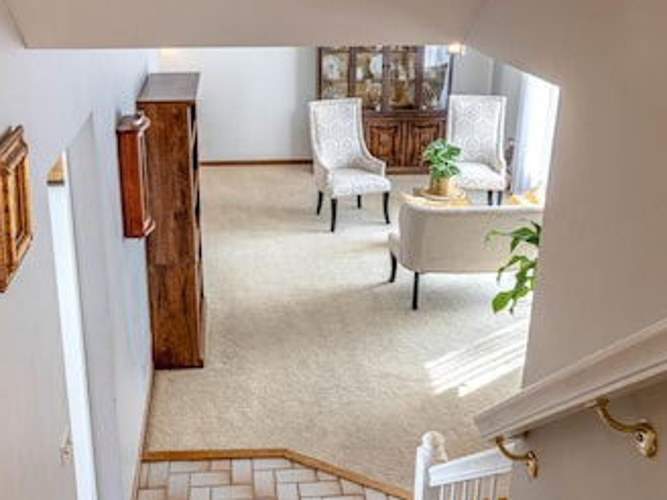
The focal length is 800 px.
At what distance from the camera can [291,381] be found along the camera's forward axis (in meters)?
5.09

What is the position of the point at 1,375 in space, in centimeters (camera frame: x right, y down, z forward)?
(-74, 28, 178)

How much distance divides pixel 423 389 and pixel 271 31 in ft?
11.2

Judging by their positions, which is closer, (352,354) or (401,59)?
(352,354)

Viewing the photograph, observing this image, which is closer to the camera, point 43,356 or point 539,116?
point 43,356

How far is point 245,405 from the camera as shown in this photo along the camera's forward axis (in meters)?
4.82

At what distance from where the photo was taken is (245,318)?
582 centimetres

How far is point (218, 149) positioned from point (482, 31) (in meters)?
7.22

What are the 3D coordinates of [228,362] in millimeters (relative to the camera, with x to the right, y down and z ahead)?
(-688, 727, 5268)

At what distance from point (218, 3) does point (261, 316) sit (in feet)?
13.4

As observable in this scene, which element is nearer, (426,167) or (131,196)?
(131,196)

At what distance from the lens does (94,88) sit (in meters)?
3.03

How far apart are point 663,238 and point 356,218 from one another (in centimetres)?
657

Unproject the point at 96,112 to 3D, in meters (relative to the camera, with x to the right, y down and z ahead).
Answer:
(-0.95, -0.55, 3.12)

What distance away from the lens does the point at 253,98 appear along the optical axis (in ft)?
28.5

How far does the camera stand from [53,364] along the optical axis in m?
2.37

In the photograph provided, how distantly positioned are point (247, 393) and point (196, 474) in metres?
0.76

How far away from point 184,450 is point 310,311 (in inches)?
68.6

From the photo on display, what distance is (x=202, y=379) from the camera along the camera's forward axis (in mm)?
5081

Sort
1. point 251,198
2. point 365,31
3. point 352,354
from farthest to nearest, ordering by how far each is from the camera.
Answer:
1. point 251,198
2. point 352,354
3. point 365,31

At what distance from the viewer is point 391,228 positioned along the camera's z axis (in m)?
7.39

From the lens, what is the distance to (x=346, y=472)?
4278 mm

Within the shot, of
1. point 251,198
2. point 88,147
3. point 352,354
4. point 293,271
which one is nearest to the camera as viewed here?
point 88,147
